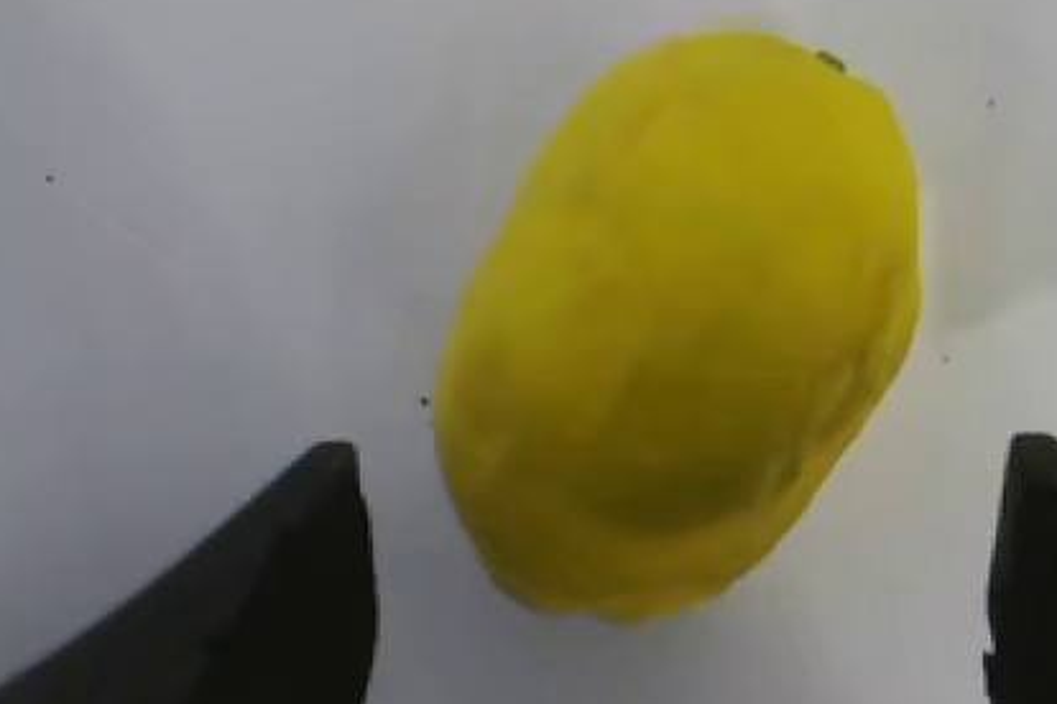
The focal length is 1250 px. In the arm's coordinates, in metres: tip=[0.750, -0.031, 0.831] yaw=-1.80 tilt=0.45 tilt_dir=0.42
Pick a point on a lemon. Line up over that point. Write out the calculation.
Lemon: pixel (682, 322)
Spot straight below the gripper: (686, 508)
Gap right in the image ≈ 0.001 m
Gap up in the image ≈ 0.019 m
Image right, in the arm's axes = (cos(yaw), sin(yaw)) = (cos(-1.80), sin(-1.80)) = (-0.227, -0.974)
Image up, in the arm's axes = (-sin(yaw), cos(yaw)) = (0.974, -0.227)
Move = gap right × image right + gap up × image up = 0.001 × (-0.227, -0.974) + 0.019 × (0.974, -0.227) = (0.018, -0.005) m
Target = tip + move = (0.750, -0.031) + (0.018, -0.005) = (0.768, -0.036) m
Distance to move = √(0.018² + (-0.005)²) = 0.019 m
Already lined up (within 0.02 m)? 0.019 < 0.02, so yes
